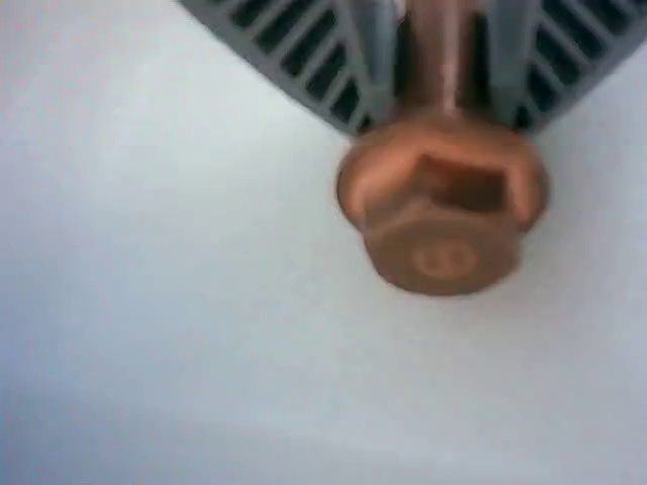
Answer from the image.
Tell me how far into the scene pixel (88, 405) sits, measured from the camera. Measure in cm.
=> Somewhere near 13.8 cm.
distance camera pixel (20, 396)
Measure in cm.
=> The camera is 13.2 cm from pixel (20, 396).
Pixel (54, 414) is how far from the camera, in cm?
=> The camera is 13.7 cm from pixel (54, 414).
depth from camera for pixel (45, 259)
Measure in cm.
=> I'd say 11.9 cm.
what depth is pixel (14, 418) at
Measure in cm.
=> About 13.5 cm from the camera.
From the camera, how far is pixel (0, 344), in cm?
=> 12.5 cm.
